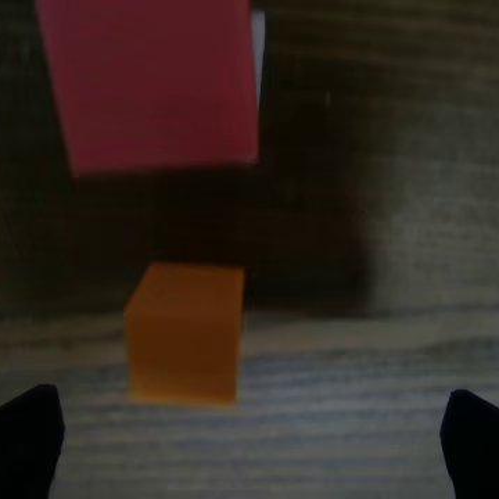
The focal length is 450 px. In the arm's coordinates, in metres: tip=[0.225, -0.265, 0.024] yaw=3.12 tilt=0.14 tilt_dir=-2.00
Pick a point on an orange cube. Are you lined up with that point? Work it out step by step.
Orange cube: at (185, 333)
Going straight down, the gripper lands at: (249, 332)
Error right in the picture ≈ -0.013 m
Error up in the picture ≈ 0.015 m
Picture right, in the arm's axes = (cos(yaw), sin(yaw)) = (cos(3.12), sin(3.12)) = (-1.000, 0.022)
Picture up, in the arm's axes = (-sin(yaw), cos(yaw)) = (-0.022, -1.000)
Move = error right × picture right + error up × picture up = -0.013 × (-1.000, 0.022) + 0.015 × (-0.022, -1.000) = (0.013, -0.015) m
Goal = tip + move = (0.225, -0.265) + (0.013, -0.015) = (0.238, -0.280) m
Length of the move = √(0.013² + (-0.015)²) = 0.01985 m
Lined up (within 0.02 m)? 0.01985 < 0.02, so yes
